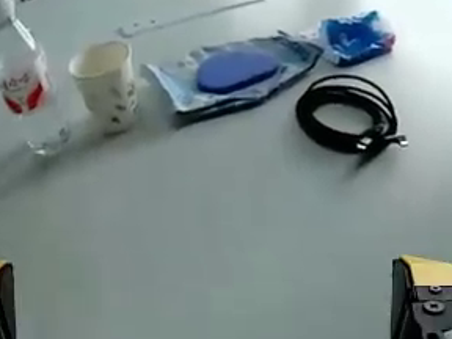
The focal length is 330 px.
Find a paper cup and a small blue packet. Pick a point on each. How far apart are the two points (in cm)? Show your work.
Paper cup: at (109, 85), depth ≈ 31.4 cm
Small blue packet: at (350, 36), depth ≈ 44.7 cm
Difference across the image ≈ 33.2 cm
Depth difference = 44.7 − 31.4 = 13.3 cm
Distance = √(difference across the image² + depth difference²) = √(33.2² + 13.3²) = 35.8 cm
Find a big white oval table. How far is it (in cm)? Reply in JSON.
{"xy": [176, 242], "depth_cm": 24.9}
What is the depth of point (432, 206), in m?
0.231
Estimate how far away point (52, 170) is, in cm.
32.7
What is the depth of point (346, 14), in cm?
54.7
